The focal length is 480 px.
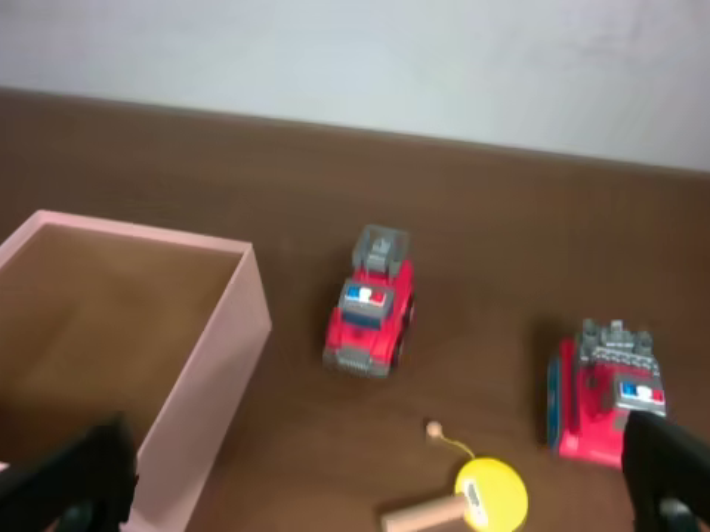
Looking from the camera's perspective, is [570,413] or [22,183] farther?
[22,183]

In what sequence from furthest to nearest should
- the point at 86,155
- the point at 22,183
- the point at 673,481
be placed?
the point at 86,155
the point at 22,183
the point at 673,481

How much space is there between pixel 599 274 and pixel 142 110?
0.646 meters

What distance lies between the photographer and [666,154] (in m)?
0.590

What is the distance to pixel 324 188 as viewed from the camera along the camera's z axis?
574mm

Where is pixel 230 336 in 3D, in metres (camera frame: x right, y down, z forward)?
(-0.089, 0.050, 0.347)

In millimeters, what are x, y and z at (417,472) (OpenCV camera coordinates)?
(46, 149, 346)

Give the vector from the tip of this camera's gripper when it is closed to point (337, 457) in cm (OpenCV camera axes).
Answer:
(-1.4, 10.7, 25.9)

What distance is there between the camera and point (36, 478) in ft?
0.240

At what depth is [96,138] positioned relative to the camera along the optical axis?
2.145 feet

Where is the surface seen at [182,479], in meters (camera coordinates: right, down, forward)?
(-0.109, 0.135, 0.304)

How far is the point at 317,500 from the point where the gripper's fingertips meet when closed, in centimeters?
27.2

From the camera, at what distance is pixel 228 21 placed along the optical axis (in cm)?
60.5

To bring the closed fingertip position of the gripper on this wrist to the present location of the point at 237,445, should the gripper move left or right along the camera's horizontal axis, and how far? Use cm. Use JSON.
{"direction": "left", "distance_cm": 9.0}

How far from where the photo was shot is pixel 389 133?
65.6cm

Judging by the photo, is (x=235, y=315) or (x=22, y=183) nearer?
(x=235, y=315)

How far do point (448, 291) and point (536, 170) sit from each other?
0.788ft

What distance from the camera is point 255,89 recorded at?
0.663m

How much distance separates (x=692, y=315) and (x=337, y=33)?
0.495 meters

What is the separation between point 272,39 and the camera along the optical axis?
0.609m

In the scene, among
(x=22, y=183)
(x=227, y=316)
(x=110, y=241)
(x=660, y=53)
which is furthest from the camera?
(x=22, y=183)

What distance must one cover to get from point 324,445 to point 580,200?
0.407 metres

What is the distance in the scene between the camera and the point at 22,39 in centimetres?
69.0

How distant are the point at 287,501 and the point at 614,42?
1.835 ft

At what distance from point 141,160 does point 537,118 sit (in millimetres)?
506

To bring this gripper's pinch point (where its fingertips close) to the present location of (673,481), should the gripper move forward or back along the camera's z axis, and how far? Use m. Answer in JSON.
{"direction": "back", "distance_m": 0.021}

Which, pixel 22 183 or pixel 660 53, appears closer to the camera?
pixel 660 53
